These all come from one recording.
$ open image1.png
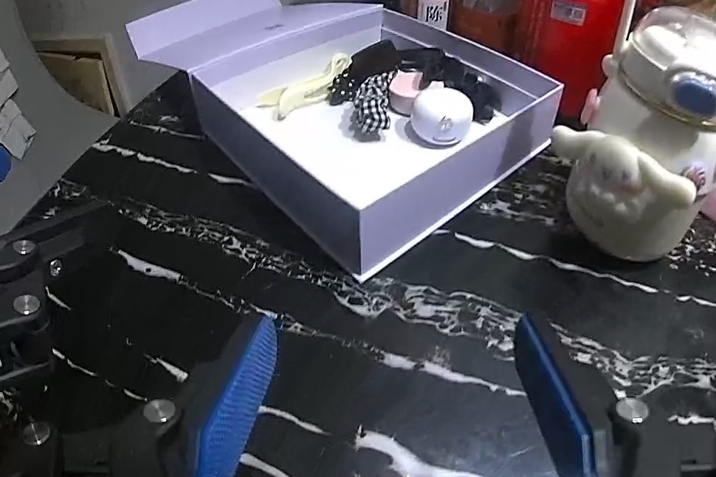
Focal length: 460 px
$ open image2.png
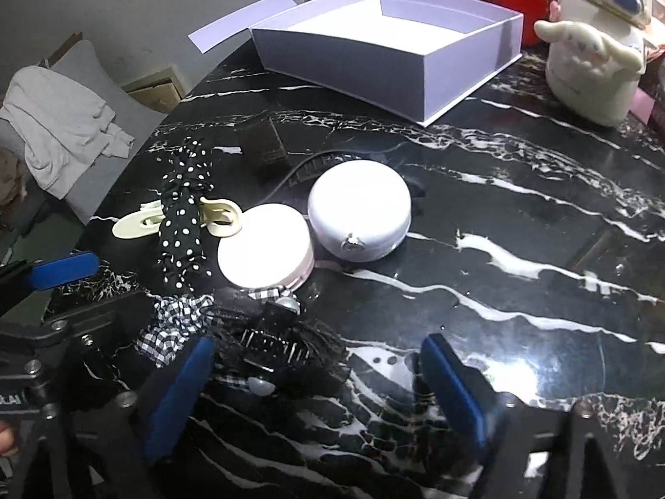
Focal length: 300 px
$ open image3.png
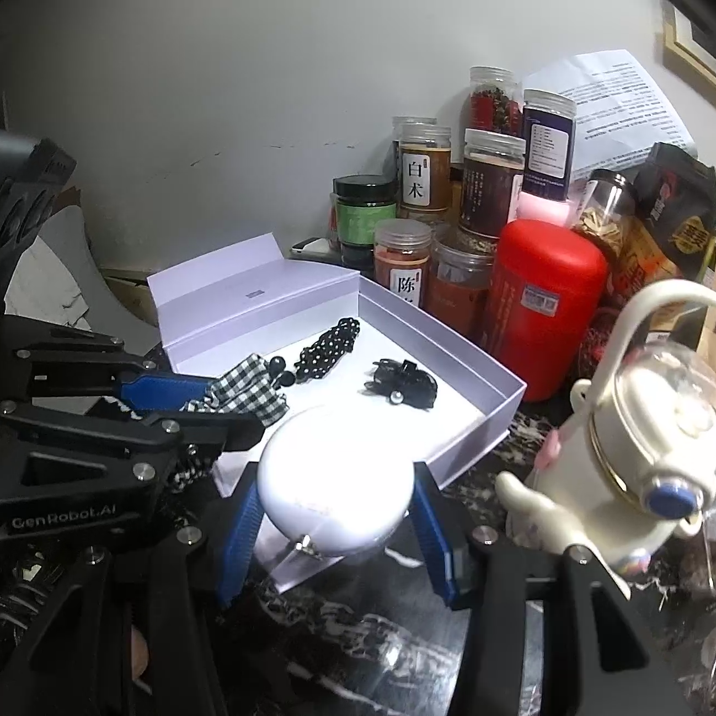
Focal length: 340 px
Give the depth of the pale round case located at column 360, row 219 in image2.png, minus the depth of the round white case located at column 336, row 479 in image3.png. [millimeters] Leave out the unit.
37
